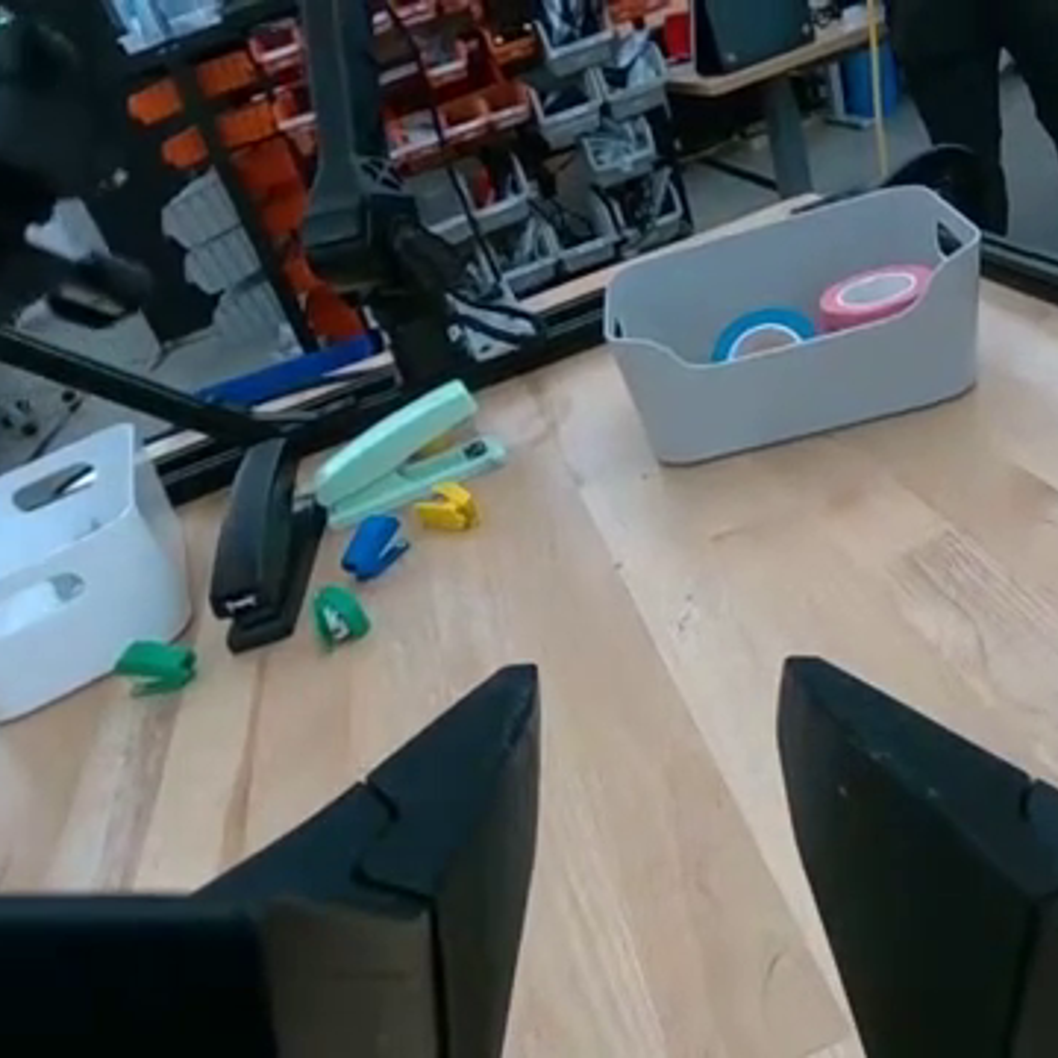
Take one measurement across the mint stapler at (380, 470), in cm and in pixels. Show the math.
True size ≈ 10.8 cm
Endpoints: (319, 502), (472, 425)
Apparent size = √((472 − 319)² + (502 − 425)²) = 171 px
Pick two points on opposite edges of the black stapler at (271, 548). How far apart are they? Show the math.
True size ≈ 5.4 cm
Endpoints: (222, 535), (312, 560)
Apparent size = √((312 − 222)² + (560 − 535)²) = 93 px
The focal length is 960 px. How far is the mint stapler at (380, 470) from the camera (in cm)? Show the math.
Depth = focal length × true size ÷ apparent size = 960 × 10.8 ÷ 171 = 60.6 cm
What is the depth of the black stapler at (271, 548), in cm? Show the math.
Depth = focal length × true size ÷ apparent size = 960 × 5.4 ÷ 93 = 55.7 cm
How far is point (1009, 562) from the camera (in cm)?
38.1
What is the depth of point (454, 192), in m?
2.253
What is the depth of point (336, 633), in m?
0.486
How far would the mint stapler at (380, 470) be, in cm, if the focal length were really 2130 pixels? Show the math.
Depth = focal length × true size ÷ apparent size = 2130 × 10.8 ÷ 171 = 134.5 cm
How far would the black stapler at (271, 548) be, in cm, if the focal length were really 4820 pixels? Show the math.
Depth = focal length × true size ÷ apparent size = 4820 × 5.4 ÷ 93 = 279.9 cm
